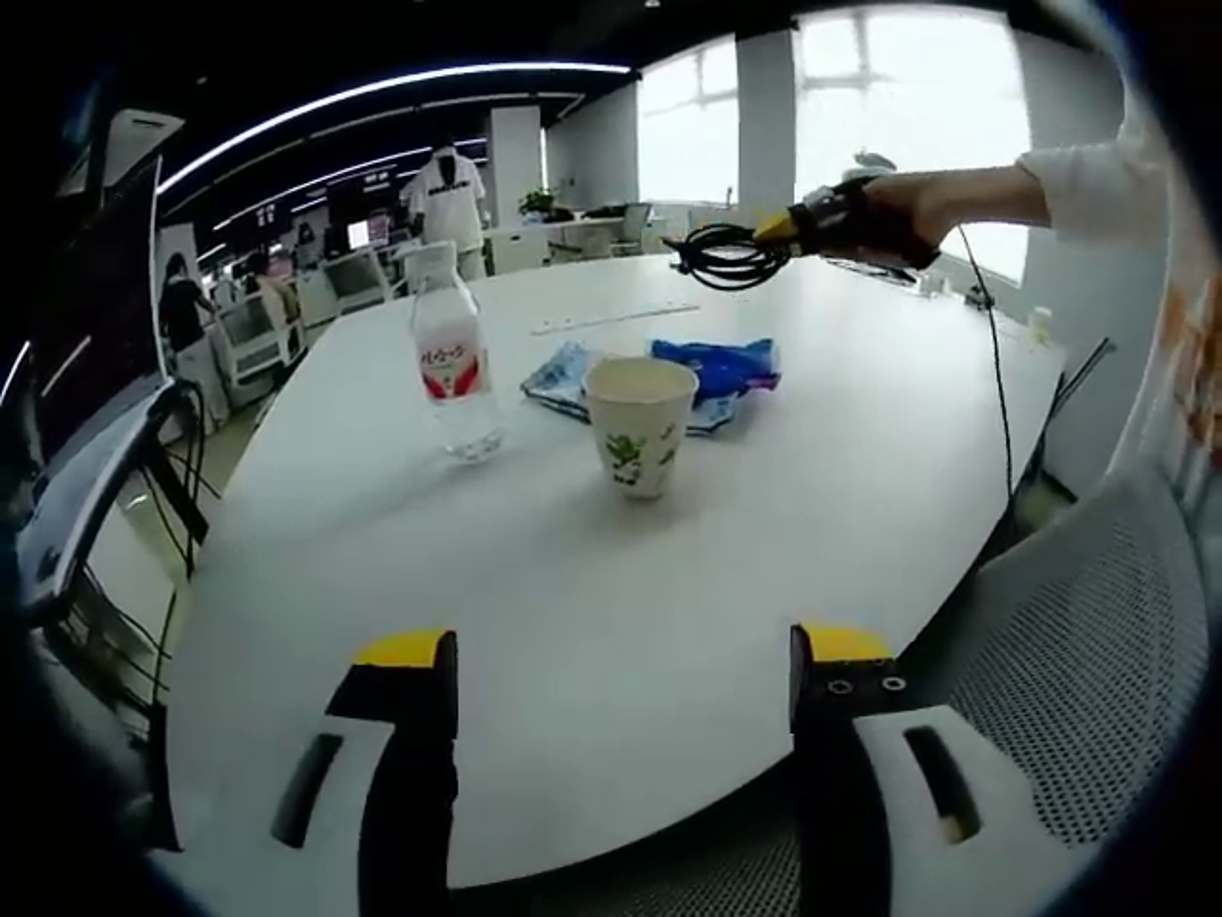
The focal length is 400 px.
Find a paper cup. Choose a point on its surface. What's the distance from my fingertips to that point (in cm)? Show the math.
Where the fingertips would meet: pixel (615, 609), depth ≈ 12.4 cm
Paper cup: pixel (621, 381), depth ≈ 27.9 cm
Ahead = object depth − fingertip depth = 27.9 − 12.4 = 15.5 cm
Right of the fingertips ≈ 0.2 cm
Down from the fingertips ≈ -10.2 cm
Distance = √(ahead² + right² + down²) = √(15.5² + 0.2² + (-10.2)²) = 18.6 cm
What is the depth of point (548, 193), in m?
3.178
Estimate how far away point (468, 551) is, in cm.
24.4
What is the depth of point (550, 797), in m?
0.125
